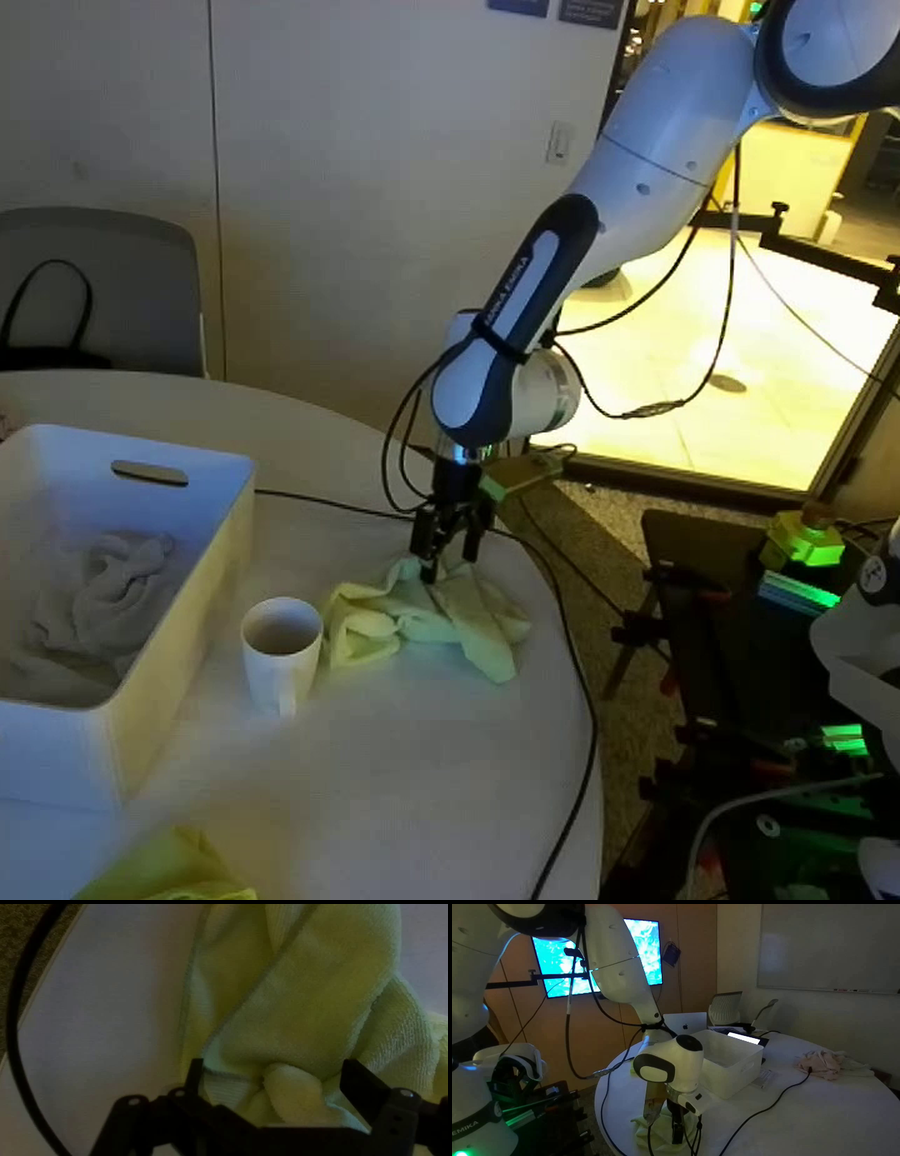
**Question:** Depth of the point at 62,1144 from the viewer? Use centimetres. No need to be exact. Spell it out.
**Answer:** eighteen centimetres

**Question:** The point at 310,1008 from the point at 27,1008, distance? Use centimetres. No need to be exact. Spell it out.
**Answer:** eighteen centimetres

**Question:** How much distance separates the camera from the point at 310,1008? Use centimetres. No need to be exact. Spell it out.
**Answer:** seventeen centimetres

**Question:** Please verify whether the lens is less than 6.9 centimetres from the point at 329,1052. Reply YES or NO.
**Answer:** NO

**Question:** how far is the point at 394,1031 from the point at 329,1052 in real life
Use centimetres. No need to be exact. Spell it out.
**Answer:** four centimetres

